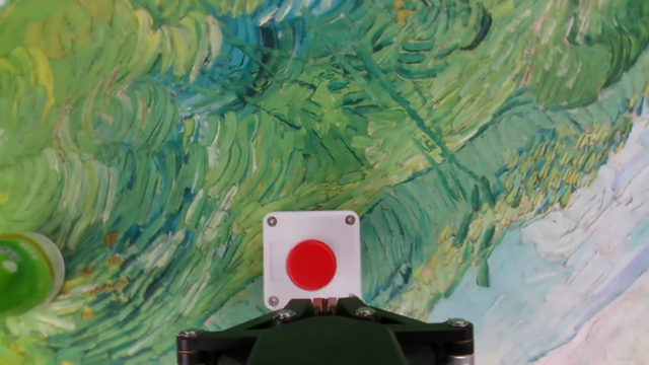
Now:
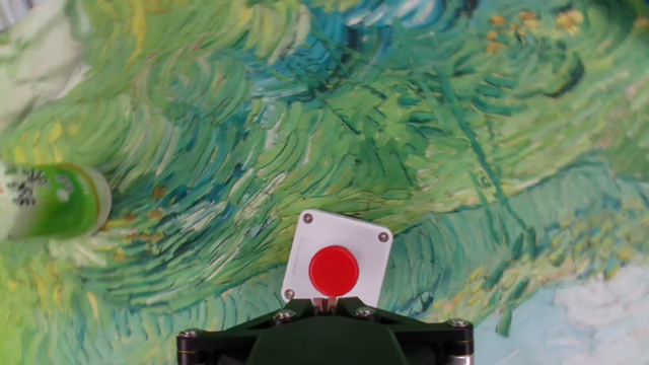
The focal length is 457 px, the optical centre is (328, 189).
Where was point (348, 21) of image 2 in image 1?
[259, 22]
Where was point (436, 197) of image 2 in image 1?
[389, 170]
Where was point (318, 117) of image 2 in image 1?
[255, 121]
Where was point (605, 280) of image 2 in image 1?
[562, 208]
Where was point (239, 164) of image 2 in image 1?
[188, 188]
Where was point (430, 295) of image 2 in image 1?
[408, 266]
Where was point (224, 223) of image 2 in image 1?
[188, 251]
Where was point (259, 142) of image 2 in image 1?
[202, 161]
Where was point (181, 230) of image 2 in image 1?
[144, 271]
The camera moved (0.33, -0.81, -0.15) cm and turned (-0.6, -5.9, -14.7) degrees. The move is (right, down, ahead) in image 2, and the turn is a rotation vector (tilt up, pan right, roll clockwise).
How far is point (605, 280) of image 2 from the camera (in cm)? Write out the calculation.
Match in image 1: (562, 208)
Lens distortion: small
Without the rotation = (562, 208) rotated by (0.6, 5.9, 14.7) degrees = (611, 273)
Disparity in y = 273 - 280 = -7 px, too small to triangulate
Depth ≈ 38.8 cm
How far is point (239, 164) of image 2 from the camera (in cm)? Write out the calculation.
Match in image 1: (188, 188)
Lens distortion: small
Without the rotation = (188, 188) rotated by (0.6, 5.9, 14.7) degrees = (243, 155)
Disparity in y = 155 - 164 = -9 px, too small to triangulate
Depth ≈ 41.8 cm
